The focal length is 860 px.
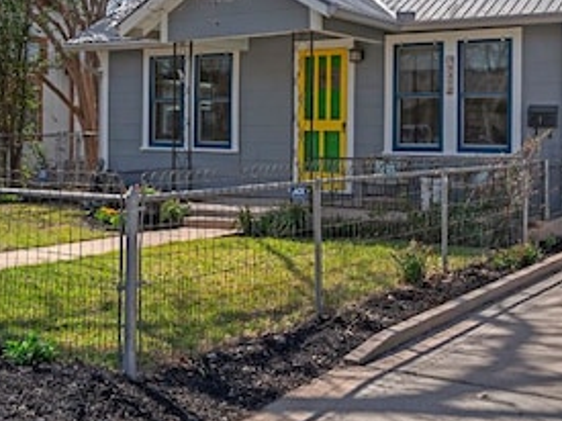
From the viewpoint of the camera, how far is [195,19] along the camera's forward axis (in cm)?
1252

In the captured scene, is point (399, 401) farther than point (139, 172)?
No

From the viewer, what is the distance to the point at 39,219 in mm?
10168

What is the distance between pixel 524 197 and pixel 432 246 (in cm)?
159

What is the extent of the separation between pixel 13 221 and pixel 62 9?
26.9 ft

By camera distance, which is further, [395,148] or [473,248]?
[395,148]

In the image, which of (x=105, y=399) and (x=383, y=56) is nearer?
(x=105, y=399)

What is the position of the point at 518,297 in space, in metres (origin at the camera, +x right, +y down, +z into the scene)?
(2.07, 0.75, 7.57)

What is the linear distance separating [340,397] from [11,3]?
1356 cm

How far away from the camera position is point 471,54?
11.8 m

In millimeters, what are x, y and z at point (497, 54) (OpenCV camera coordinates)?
(2964, -2141, 11548)

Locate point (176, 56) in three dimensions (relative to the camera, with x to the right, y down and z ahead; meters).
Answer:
(-1.78, -2.64, 14.44)

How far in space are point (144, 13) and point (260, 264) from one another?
245 inches

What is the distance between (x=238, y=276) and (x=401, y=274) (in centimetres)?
143

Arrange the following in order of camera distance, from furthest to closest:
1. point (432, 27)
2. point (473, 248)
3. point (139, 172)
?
point (139, 172)
point (432, 27)
point (473, 248)

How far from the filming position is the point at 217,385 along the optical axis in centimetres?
482

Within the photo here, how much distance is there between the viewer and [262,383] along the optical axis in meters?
4.93

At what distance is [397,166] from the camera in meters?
12.0

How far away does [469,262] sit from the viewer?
821cm

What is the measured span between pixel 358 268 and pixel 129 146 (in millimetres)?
8186

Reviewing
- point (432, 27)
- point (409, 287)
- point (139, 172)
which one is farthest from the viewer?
point (139, 172)

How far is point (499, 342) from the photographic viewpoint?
6017mm

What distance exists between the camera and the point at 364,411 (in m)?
4.56
